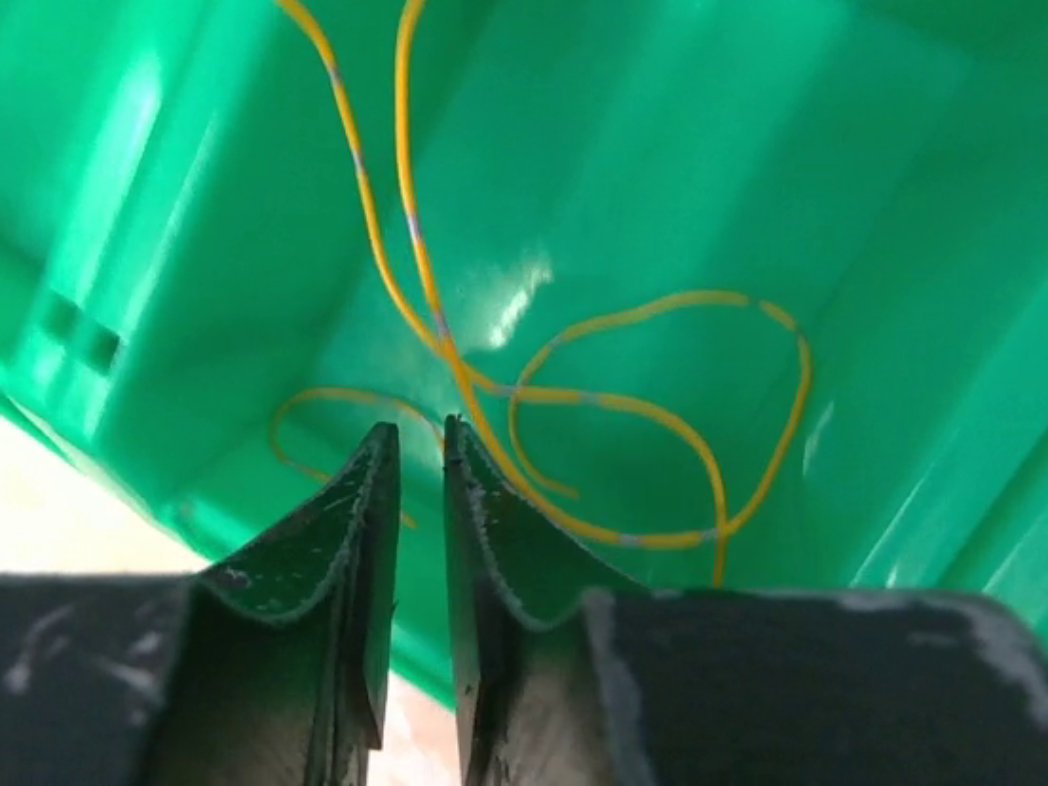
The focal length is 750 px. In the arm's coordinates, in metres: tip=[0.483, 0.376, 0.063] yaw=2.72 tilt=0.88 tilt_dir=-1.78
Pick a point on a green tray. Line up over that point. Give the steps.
Green tray: at (758, 84)
Going straight down, the gripper lands at: (456, 416)
Offset right in the picture: about 0.068 m
Offset up in the picture: about 0.074 m
Picture right, in the arm's axes = (cos(yaw), sin(yaw)) = (cos(2.72), sin(2.72)) = (-0.912, 0.409)
Picture up, in the arm's axes = (-sin(yaw), cos(yaw)) = (-0.409, -0.912)
Move = offset right * picture right + offset up * picture up = 0.068 * (-0.912, 0.409) + 0.074 * (-0.409, -0.912) = (-0.092, -0.040) m
Goal = tip + move = (0.483, 0.376) + (-0.092, -0.040) = (0.391, 0.336) m
Length of the move = sqrt((-0.092)^2 + (-0.040)^2) = 0.100 m
Lined up already (within 0.02 m)? 0.100 >= 0.02, so no
